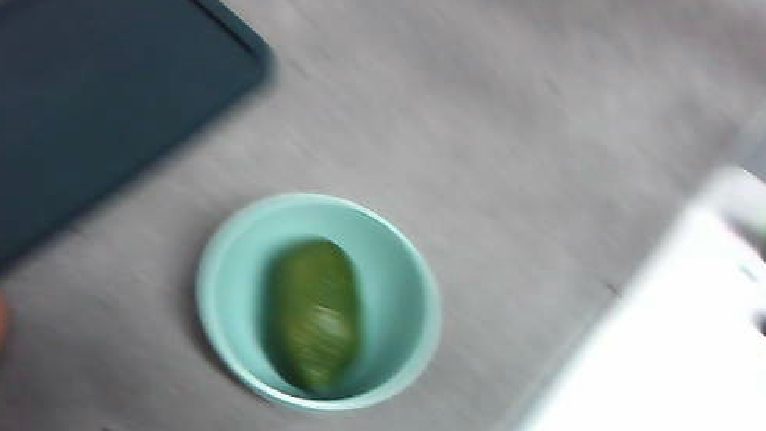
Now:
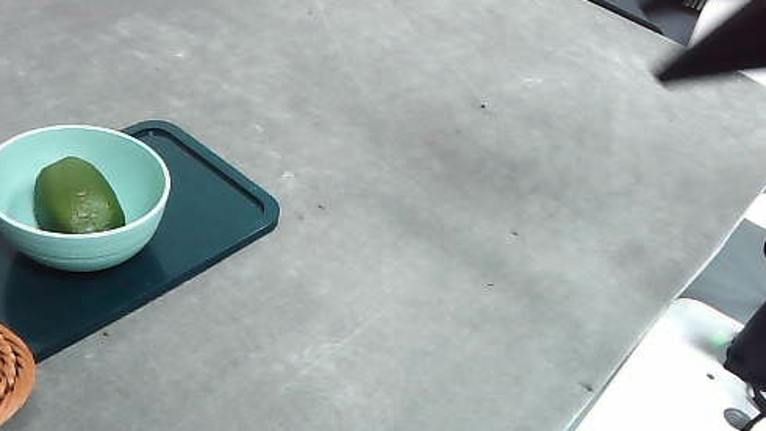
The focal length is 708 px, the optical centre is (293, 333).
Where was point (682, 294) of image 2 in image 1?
[731, 163]
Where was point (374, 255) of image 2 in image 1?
[385, 120]
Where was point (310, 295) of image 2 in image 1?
[309, 178]
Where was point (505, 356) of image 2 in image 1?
[524, 250]
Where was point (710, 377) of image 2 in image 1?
[746, 268]
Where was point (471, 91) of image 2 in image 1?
out of view
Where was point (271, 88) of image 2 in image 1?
out of view
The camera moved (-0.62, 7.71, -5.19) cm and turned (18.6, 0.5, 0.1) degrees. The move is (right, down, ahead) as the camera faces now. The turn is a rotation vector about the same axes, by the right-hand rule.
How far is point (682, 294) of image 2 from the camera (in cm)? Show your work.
In image 1: (731, 163)
Lens distortion: small
With the camera's turn undone = (731, 163) rotated by (-18.6, -0.5, -0.1) degrees = (712, 396)
Disparity in y = 396 - 294 = 102 px
Pixels from centre = 396 - 333 = 63 px
Depth = (focal length * move down - pixels from centre * move ahead) / disparity = (708 * 7.71 - 63 * (-5.19)) / 102 = (5458.68 - (-326.97)) / 102 = 5785.65 / 102 = 56.7 cm
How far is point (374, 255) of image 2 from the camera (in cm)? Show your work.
In image 1: (385, 120)
Lens distortion: small
With the camera's turn undone = (385, 120) rotated by (-18.6, -0.5, -0.1) degrees = (375, 356)
Disparity in y = 356 - 255 = 101 px
Pixels from centre = 356 - 333 = 23 px
Depth = (focal length * move down - pixels from centre * move ahead) / disparity = (708 * 7.71 - 23 * (-5.19)) / 101 = (5458.68 - (-119.37)) / 101 = 5578.05 / 101 = 55.2 cm
